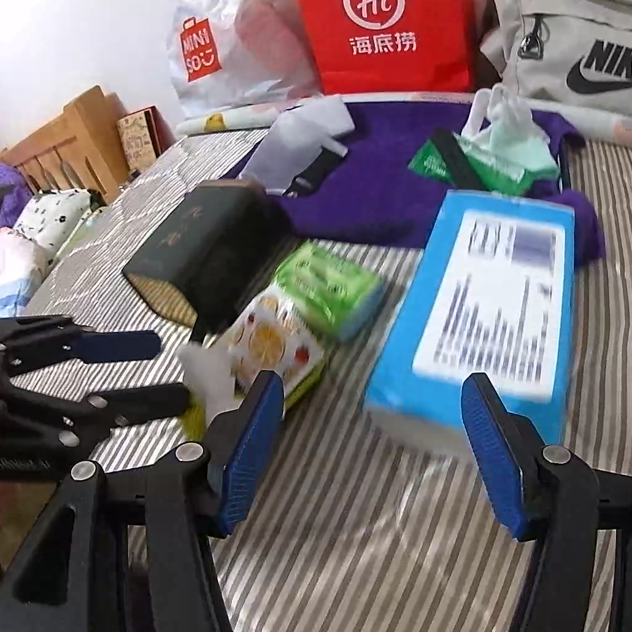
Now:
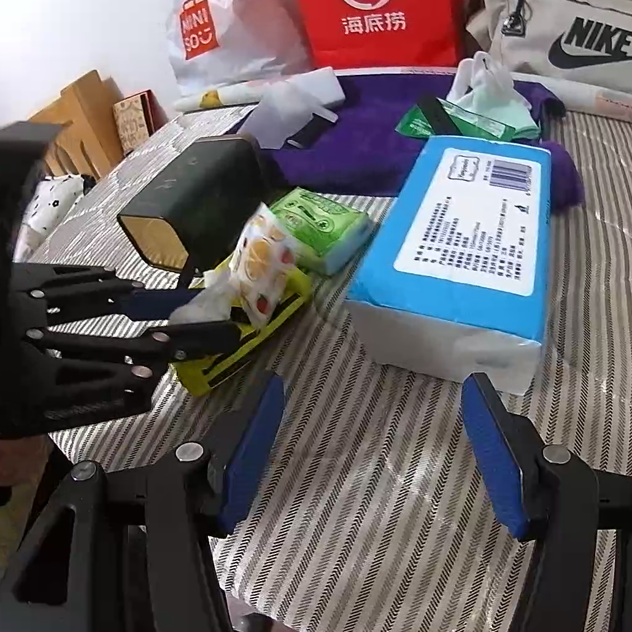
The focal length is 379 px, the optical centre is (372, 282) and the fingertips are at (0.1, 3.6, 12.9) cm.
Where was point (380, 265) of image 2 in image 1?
[397, 362]
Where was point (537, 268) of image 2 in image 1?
[558, 367]
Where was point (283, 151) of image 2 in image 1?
[291, 195]
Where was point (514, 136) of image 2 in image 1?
[533, 179]
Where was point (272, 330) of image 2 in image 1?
[288, 406]
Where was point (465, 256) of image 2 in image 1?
[486, 352]
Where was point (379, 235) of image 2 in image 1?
[396, 316]
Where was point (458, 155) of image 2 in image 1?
[478, 220]
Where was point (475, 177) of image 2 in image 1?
[496, 249]
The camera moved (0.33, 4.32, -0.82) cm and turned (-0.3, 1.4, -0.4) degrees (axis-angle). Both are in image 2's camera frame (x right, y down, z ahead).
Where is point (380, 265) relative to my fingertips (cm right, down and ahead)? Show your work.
Same point in image 1: (397, 362)
Lens distortion: small
With the camera's turn undone = (397, 362) rotated by (0.3, -1.4, 0.4) degrees = (387, 360)
Shift in y = 360 - 265 = 95 px
Pixels from centre = 360 - 282 = 78 px
Depth = (focal length * move down - pixels from centre * move ahead) / shift = (379 * 4.32 - 78 * (-0.82)) / 95 = (1637.28 - (-63.96)) / 95 = 1701.24 / 95 = 17.9 cm
Right of the camera = (x - centre x) * depth / focal length = (380 - 372) * 17.9 / 379 = 0.4 cm
Down from the camera = (y - centre y) * depth / focal length = (265 - 282) * 17.9 / 379 = -0.8 cm
From the fingertips = (right, down, depth) - fingertips = (0.4, -0.8, 17.9) - (0.1, 3.6, 12.9) = (0.3, -4.4, 5.0) cm
Between the fingers? no
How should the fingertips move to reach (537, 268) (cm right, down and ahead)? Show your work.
Same point in image 1: (558, 367)
Lens distortion: too large to triangulate
Depth by eye: about 16.2 cm
Right of the camera: about 7.6 cm
Down from the camera: about -0.6 cm
From the fingertips = (right, down, depth) - fingertips = (7.6, -0.6, 16.2) - (0.1, 3.6, 12.9) = (7.5, -4.2, 3.3) cm
Between the fingers? no
